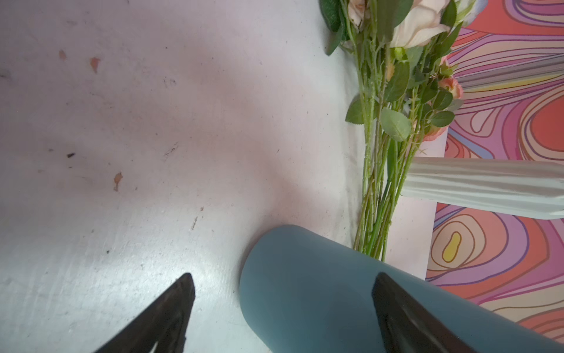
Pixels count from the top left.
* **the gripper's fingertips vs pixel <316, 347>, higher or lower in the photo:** Higher.
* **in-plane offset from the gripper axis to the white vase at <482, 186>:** Right: 31.8 centimetres; down: 7.1 centimetres.
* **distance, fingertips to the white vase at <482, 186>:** 38.6 centimetres.
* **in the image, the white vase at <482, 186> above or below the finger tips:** Above.
